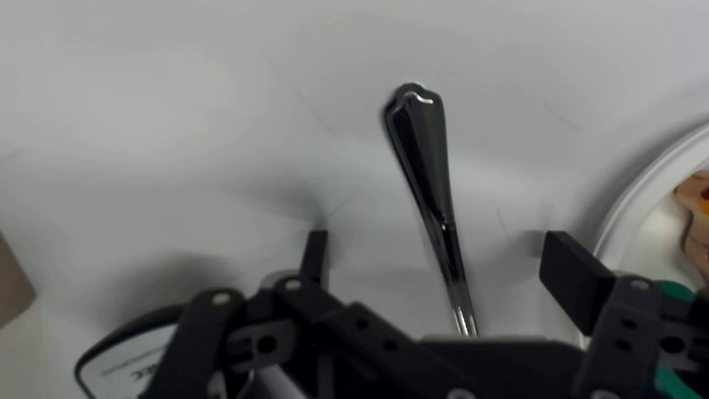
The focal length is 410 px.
[request] Depth reading at the point at (289, 281)?
[reply] around 11.3 cm
[request] Tell me the distance between the point at (374, 23) and the point at (493, 200).
[reply] around 8.1 cm
[request] Is the point at (374, 23) more than 10 cm from where the picture was taken?
[reply] yep
[request] Tell me how far into the scene the point at (397, 221) sits, measured from the camera.
[reply] around 16.1 cm
